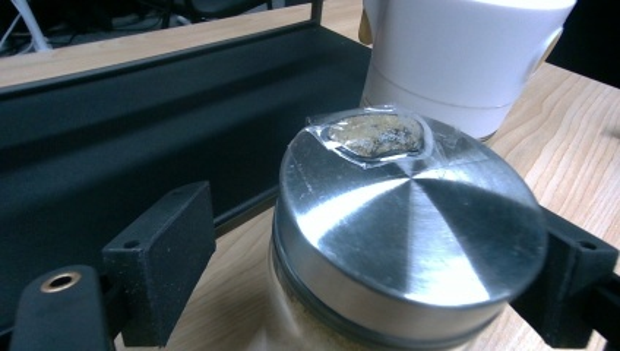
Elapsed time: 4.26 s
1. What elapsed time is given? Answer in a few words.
4.26 s
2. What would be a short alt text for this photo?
Robot gripper around a metal-lidded jar
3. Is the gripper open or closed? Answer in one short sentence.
The gripper is open, with its fingers spread apart.
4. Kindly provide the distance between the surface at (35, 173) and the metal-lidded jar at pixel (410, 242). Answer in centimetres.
Somewhere around 18.3 cm.
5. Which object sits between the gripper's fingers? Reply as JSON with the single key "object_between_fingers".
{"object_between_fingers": "jar with a silver metal lid"}
